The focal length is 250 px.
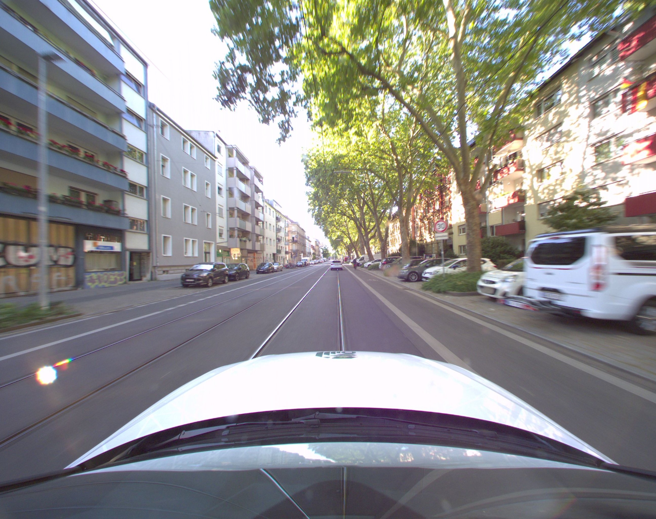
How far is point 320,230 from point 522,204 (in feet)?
154

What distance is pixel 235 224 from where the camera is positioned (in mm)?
33856

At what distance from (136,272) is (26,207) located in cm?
855

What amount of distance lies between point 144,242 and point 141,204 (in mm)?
2884

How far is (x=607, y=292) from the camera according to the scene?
182 inches

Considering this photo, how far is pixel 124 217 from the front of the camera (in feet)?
55.2

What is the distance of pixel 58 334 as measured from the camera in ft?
18.6

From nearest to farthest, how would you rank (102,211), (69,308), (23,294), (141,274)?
1. (69,308)
2. (23,294)
3. (102,211)
4. (141,274)

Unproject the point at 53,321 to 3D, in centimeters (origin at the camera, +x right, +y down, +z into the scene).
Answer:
(-856, 192, 753)

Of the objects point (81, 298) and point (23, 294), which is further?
point (23, 294)

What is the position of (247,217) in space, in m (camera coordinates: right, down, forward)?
(-13.53, -6.41, 39.21)

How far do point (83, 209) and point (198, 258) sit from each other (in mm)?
12584

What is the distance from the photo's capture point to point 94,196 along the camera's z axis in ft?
56.5

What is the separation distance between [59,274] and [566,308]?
2141cm

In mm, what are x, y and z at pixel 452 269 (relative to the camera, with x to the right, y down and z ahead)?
(6700, 635, 13671)

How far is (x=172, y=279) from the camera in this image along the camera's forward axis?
20791 millimetres

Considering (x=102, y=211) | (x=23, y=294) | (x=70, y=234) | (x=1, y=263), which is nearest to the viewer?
(x=1, y=263)

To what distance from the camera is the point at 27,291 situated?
1195 centimetres

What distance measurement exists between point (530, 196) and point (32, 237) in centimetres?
3373

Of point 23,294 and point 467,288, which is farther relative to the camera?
point 23,294

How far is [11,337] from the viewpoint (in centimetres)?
578

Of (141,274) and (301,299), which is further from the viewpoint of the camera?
(141,274)

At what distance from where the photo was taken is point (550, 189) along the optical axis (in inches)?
763
